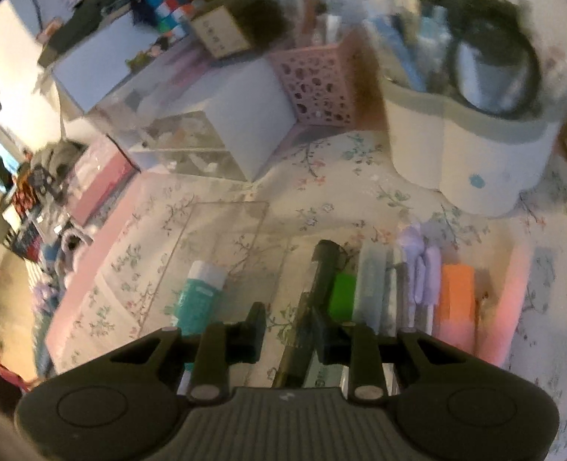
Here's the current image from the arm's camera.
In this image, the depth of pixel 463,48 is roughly 0.100m.
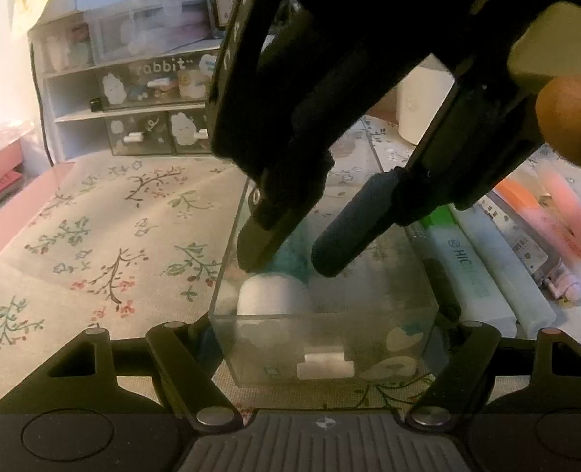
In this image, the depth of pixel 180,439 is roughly 0.056m.
